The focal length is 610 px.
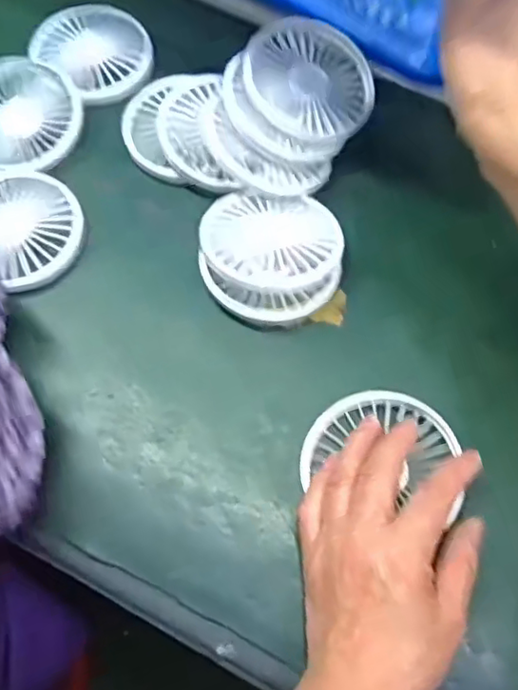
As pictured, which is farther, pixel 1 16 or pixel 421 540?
pixel 1 16

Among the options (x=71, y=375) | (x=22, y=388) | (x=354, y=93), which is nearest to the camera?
(x=22, y=388)

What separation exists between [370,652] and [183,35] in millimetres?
454

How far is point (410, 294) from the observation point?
15.48 inches

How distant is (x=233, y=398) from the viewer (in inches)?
14.72

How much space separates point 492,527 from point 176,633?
187 mm

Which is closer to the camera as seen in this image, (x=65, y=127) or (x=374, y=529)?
(x=374, y=529)

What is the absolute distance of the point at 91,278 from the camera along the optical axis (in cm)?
39.9

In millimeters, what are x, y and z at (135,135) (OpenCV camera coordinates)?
(-87, -147, 439)

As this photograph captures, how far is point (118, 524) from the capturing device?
34.5 cm

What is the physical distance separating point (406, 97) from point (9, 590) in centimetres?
47.2

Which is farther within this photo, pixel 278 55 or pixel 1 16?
pixel 1 16

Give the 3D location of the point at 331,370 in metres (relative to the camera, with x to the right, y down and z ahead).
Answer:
(0.046, 0.016, 0.381)

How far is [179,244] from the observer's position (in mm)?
408

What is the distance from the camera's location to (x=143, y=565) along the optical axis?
0.336 meters

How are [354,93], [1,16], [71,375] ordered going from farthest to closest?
1. [1,16]
2. [354,93]
3. [71,375]

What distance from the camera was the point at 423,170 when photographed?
0.432m

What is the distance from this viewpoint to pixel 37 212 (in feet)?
1.356

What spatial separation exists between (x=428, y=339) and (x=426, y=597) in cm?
16.2

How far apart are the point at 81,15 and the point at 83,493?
1.170ft

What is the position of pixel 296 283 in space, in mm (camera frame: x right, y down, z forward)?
(23, -36, 368)

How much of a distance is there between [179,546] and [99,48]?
0.359 meters

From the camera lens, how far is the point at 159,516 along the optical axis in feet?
1.136
